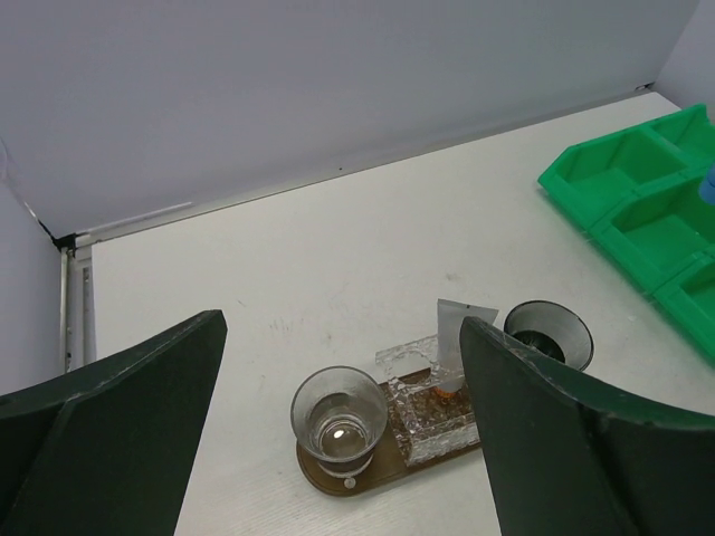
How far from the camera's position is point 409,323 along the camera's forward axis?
0.58m

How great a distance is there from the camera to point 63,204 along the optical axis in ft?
2.14

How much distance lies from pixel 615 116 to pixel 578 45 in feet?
0.53

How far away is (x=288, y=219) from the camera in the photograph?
0.69m

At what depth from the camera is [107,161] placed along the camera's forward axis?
627 millimetres

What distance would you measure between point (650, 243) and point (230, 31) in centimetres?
66.1

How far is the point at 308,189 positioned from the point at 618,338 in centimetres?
50.3

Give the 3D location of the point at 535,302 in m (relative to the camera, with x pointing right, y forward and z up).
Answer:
(0.178, 0.433, -0.029)

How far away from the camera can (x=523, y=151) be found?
2.573 ft

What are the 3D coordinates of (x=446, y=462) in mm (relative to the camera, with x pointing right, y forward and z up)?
(99, 475, -206)

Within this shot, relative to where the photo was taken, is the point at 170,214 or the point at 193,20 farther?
the point at 170,214

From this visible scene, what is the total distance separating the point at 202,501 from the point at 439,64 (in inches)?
27.29

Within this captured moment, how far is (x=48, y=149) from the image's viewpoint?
0.58 meters

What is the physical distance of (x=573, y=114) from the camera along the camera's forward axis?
2.791 feet

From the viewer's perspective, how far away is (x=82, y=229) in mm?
695

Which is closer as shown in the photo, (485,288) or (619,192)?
(485,288)

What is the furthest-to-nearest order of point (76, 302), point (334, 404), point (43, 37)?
point (76, 302) > point (43, 37) > point (334, 404)

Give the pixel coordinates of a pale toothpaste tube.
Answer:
(456,340)
